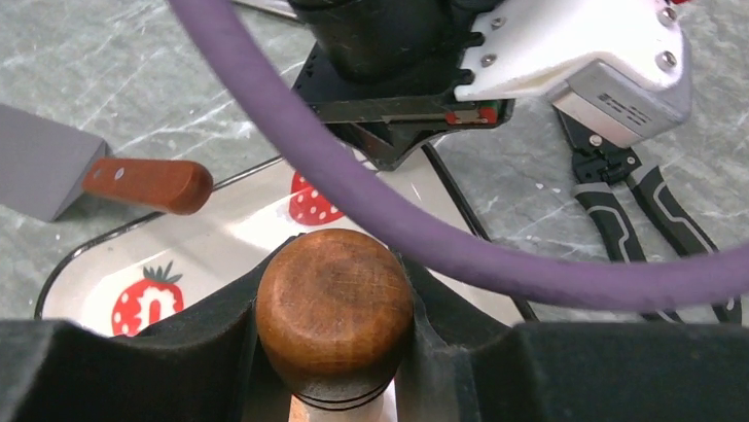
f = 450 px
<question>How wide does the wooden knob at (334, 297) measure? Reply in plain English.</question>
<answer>Just about 3.1cm.</answer>
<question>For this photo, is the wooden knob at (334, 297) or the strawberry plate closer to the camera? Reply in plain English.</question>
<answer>The wooden knob sits closer.</answer>
